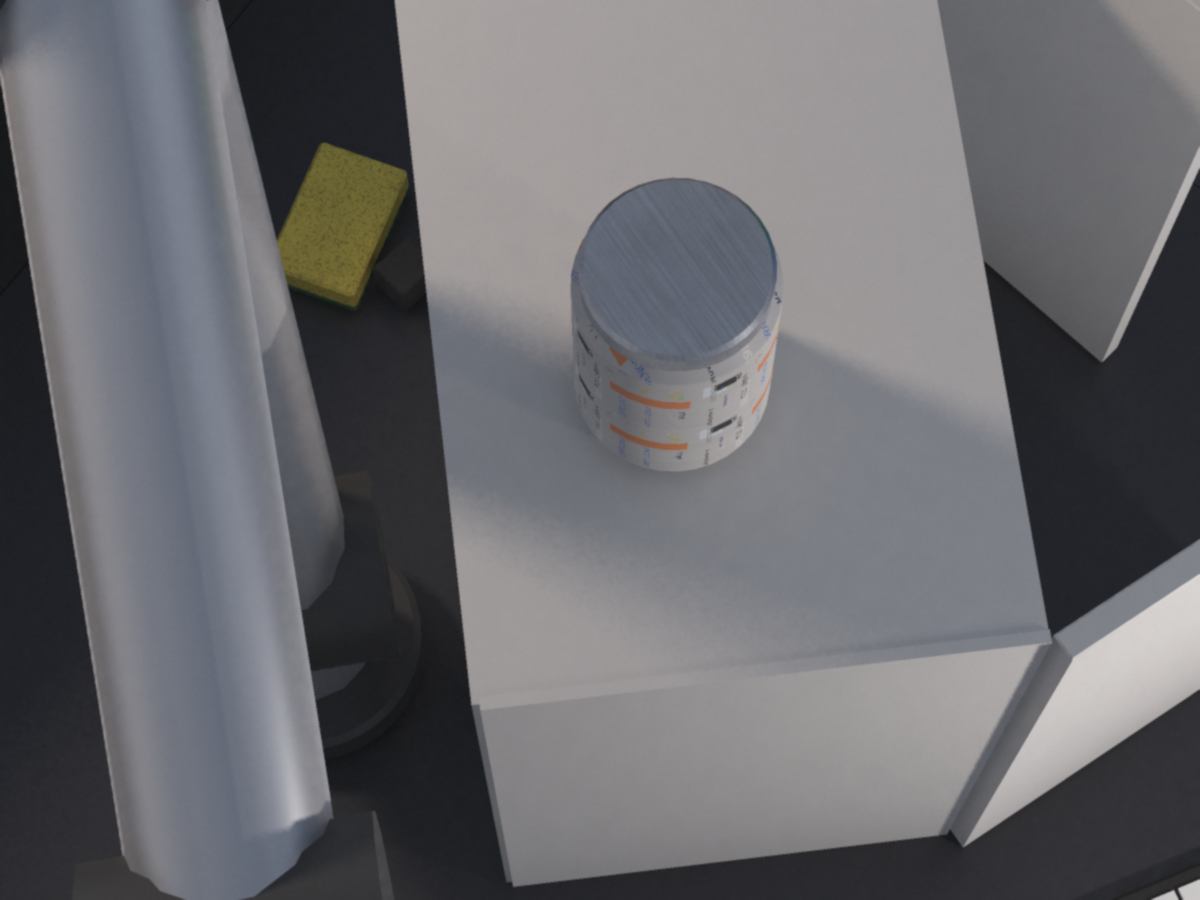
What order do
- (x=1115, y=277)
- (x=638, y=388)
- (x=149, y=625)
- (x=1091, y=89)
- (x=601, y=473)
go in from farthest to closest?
(x=1115, y=277) > (x=1091, y=89) > (x=601, y=473) > (x=638, y=388) > (x=149, y=625)

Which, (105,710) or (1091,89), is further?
(1091,89)

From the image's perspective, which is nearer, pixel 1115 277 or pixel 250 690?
pixel 250 690

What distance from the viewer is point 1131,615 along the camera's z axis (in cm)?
127.4

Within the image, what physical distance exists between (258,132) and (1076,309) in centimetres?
52.1

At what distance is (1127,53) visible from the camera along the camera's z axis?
1.454 meters

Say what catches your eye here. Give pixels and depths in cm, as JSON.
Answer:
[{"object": "jar", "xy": [675, 323], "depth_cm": 117.2}]

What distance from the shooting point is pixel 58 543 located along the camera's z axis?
173.3cm

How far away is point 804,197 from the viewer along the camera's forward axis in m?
1.339

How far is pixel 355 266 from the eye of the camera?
69.33 inches

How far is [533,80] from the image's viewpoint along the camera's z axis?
1.359 metres

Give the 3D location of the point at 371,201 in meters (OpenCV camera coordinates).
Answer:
(-0.140, -0.152, 1.775)

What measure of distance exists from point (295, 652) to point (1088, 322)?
79.2cm

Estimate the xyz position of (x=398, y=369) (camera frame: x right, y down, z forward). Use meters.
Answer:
(-0.123, -0.049, 1.767)

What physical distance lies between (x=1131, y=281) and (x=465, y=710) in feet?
1.504

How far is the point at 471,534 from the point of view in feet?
4.224

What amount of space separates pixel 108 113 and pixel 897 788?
663 mm

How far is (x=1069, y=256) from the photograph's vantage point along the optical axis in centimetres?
168.5
